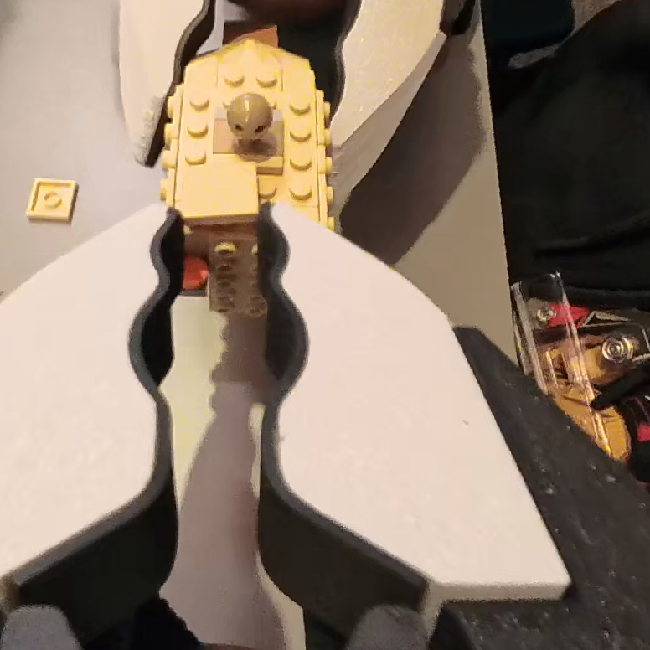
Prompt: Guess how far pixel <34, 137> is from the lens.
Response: ~24.2 centimetres

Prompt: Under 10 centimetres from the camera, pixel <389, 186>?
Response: nope

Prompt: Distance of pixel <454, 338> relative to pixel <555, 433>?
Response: ~1.8 centimetres

